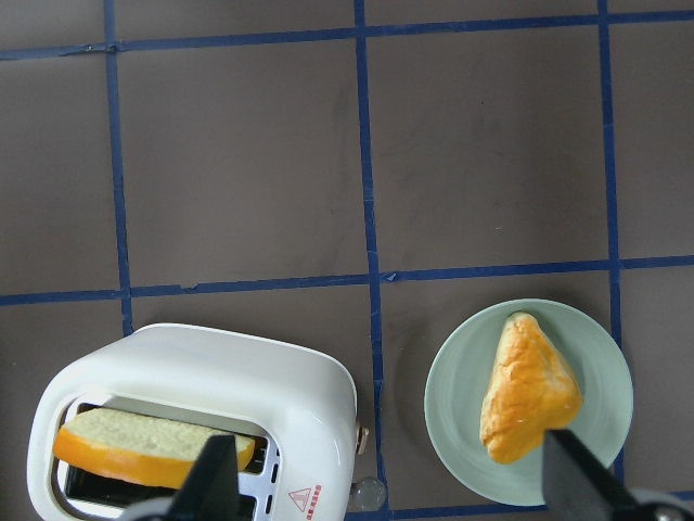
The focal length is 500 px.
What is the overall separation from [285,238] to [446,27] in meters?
0.26

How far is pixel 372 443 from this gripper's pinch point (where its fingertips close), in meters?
0.36

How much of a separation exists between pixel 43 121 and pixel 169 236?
6.55 inches

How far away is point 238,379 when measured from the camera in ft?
1.17

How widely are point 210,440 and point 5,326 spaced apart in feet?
1.56

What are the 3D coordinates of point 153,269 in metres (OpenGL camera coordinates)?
(-0.198, -0.012, -0.496)

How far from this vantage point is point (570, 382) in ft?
1.50

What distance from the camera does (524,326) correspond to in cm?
46.6

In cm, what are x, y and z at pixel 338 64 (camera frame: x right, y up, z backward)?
(-1.4, 18.8, -48.8)

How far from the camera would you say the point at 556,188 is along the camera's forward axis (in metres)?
0.49

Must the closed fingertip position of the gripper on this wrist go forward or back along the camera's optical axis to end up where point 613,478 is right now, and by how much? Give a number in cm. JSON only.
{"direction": "back", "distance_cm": 4.3}

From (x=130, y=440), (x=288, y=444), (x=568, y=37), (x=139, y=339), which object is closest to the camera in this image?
(x=130, y=440)

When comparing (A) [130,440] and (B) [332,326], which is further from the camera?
(B) [332,326]

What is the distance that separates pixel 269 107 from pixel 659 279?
0.42 m

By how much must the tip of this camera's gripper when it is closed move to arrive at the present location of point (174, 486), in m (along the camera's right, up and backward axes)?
(-0.106, -0.062, -0.106)

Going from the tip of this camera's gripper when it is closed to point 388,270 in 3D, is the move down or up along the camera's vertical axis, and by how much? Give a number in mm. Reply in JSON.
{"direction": "up", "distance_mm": 47}

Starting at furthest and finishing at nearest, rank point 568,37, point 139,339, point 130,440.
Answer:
1. point 568,37
2. point 139,339
3. point 130,440

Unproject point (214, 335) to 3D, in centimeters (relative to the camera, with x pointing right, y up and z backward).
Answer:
(-13.2, -7.5, -47.7)

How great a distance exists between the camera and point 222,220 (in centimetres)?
49.4

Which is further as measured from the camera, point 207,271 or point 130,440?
point 207,271

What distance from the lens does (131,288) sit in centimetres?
49.7

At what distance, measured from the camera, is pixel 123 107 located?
1.605 ft

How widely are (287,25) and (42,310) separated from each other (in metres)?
0.37

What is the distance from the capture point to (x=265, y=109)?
0.49 m

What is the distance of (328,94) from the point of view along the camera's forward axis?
48.9 centimetres

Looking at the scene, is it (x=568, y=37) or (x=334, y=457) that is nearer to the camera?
(x=334, y=457)

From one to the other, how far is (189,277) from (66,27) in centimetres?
27.1
